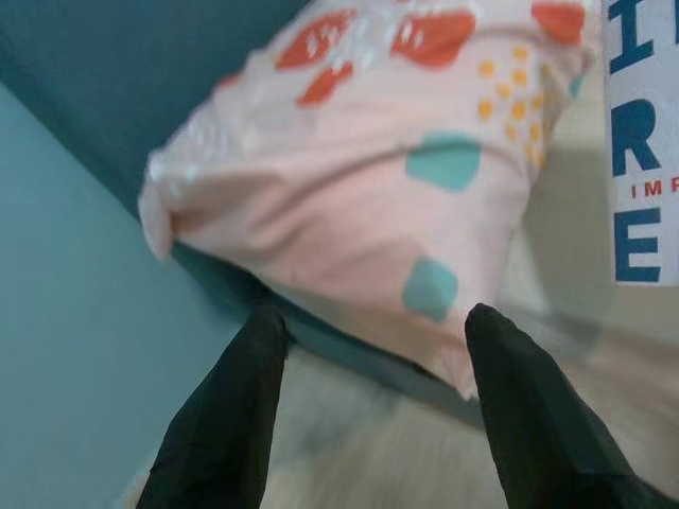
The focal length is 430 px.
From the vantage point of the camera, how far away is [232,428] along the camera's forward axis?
68 millimetres

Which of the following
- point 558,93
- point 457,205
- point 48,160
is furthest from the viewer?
point 48,160

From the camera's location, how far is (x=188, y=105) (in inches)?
21.43

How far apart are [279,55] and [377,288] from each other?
272mm

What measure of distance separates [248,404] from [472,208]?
0.233 metres

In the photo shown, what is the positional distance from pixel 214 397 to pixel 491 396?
55mm

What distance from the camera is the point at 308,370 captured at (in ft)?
2.917

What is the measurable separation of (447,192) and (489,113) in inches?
2.70

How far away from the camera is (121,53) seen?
469 millimetres

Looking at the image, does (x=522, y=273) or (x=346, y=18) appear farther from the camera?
(x=346, y=18)

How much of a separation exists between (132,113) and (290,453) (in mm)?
642

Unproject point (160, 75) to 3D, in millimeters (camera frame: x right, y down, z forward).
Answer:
(-209, -206, 509)

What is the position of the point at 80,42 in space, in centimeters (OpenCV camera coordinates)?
(-26.0, -21.0, 43.7)

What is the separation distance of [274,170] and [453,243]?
0.468ft

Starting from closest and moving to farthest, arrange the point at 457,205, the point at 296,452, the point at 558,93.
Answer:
the point at 457,205 → the point at 558,93 → the point at 296,452

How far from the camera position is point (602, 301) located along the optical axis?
30.9cm

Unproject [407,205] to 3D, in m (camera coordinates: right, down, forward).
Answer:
(0.045, -0.031, 0.288)

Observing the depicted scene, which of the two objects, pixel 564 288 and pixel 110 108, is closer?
pixel 564 288

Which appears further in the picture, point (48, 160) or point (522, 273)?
point (48, 160)

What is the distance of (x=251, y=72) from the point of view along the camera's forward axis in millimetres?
447

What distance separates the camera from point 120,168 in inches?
20.39

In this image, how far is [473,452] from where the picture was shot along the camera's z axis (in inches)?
27.89

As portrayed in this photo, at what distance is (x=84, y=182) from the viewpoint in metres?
0.552
